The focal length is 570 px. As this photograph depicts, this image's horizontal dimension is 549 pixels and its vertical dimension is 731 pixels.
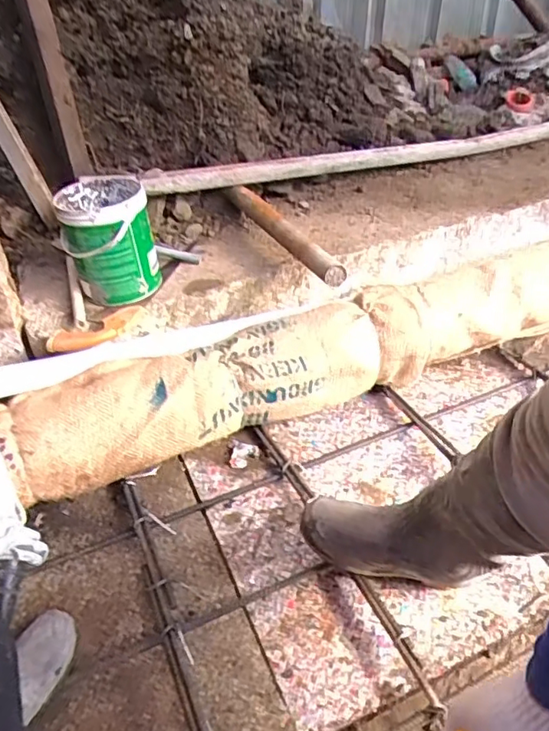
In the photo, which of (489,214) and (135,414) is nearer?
(135,414)

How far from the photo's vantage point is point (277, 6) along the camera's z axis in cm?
144.9

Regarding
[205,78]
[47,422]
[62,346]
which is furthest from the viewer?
[205,78]

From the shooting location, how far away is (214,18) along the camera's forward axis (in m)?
1.289

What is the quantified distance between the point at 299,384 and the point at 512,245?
76.9 cm

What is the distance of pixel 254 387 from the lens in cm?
103.7

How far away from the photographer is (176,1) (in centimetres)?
128.1

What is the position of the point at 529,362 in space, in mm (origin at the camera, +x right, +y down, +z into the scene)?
(574, -8, 1285)

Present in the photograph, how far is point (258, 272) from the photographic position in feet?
3.962

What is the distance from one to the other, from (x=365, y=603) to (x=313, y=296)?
654mm

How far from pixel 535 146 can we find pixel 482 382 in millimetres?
852

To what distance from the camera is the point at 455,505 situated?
73.0cm

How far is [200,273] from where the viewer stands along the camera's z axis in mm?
1212

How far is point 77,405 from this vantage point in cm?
96.6

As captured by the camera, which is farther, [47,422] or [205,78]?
[205,78]

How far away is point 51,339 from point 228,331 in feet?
1.181

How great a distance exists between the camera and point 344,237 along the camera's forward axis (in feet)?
4.280

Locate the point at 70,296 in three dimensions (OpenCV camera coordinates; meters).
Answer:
(-0.404, -0.136, 1.128)

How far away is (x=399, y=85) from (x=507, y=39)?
49.7cm

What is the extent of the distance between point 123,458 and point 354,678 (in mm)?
498

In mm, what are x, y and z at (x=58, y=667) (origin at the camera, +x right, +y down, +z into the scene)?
(-302, 424, 799)

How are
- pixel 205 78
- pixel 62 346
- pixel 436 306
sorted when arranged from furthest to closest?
pixel 205 78 > pixel 436 306 > pixel 62 346

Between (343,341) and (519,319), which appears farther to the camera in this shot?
(519,319)
